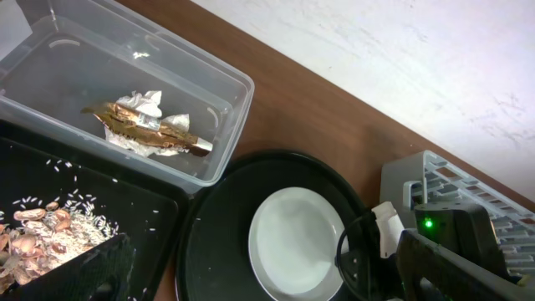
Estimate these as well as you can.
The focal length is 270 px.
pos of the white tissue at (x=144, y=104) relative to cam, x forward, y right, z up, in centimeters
(38.1, -17.5, 6.7)
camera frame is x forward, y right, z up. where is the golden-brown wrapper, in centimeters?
(36.5, -18.6, 3.7)
